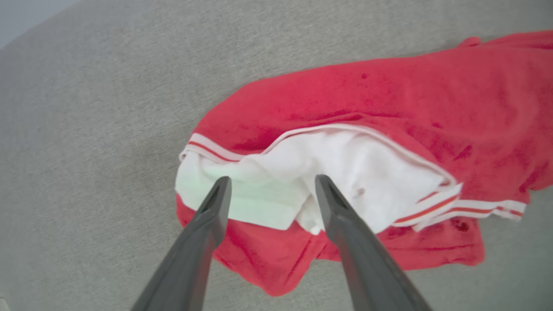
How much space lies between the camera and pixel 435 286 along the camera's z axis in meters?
0.19

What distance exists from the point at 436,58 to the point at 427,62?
11 mm

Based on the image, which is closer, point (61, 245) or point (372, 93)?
point (372, 93)

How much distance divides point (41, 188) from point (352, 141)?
1.115 ft

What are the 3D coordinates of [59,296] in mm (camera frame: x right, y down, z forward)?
(-247, 168, 223)

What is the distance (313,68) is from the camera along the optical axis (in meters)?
0.20

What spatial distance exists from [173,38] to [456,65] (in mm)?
273

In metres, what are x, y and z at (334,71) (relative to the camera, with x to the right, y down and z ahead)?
(0.051, -0.068, 0.183)

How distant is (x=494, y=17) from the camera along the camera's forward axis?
0.19 m

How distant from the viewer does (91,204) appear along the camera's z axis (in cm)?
22.0

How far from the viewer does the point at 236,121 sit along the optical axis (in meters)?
0.17

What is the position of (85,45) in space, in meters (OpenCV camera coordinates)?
(-0.222, -0.124, 0.237)

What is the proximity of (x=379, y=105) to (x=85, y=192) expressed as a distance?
30.6 cm

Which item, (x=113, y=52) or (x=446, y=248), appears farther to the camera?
(x=113, y=52)

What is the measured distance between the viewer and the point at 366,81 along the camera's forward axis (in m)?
0.18

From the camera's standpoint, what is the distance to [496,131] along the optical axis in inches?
6.53

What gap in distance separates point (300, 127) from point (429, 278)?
0.614ft

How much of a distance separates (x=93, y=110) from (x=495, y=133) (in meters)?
0.39

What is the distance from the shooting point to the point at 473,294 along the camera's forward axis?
7.53 inches

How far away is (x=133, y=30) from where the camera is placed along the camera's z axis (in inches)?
9.10

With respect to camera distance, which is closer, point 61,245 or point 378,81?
point 378,81
